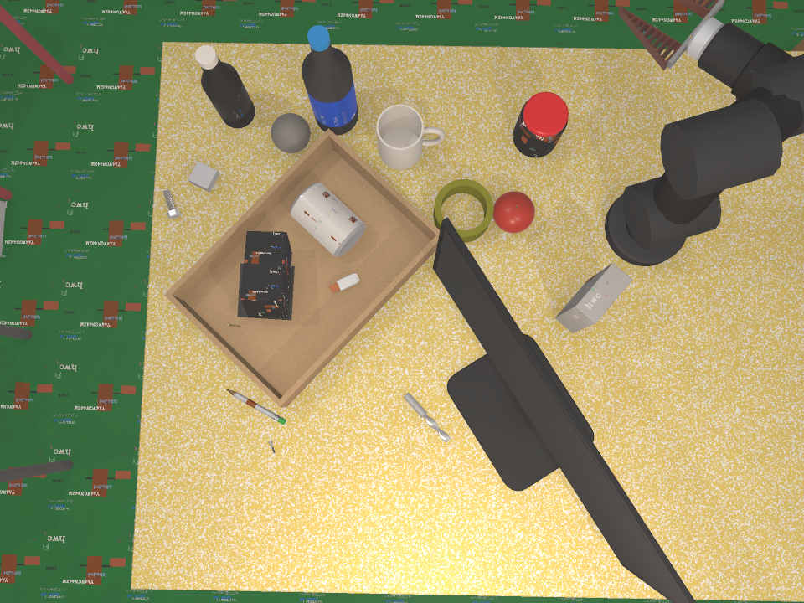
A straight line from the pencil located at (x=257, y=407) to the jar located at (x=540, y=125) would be 0.65 metres long.
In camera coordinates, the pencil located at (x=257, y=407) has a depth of 1.33 metres.
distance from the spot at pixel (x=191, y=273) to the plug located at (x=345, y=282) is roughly 0.25 metres
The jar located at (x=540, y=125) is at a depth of 1.28 metres.
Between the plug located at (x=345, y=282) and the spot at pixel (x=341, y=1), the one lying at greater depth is the spot at pixel (x=341, y=1).
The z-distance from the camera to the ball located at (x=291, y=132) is 1.33 metres.
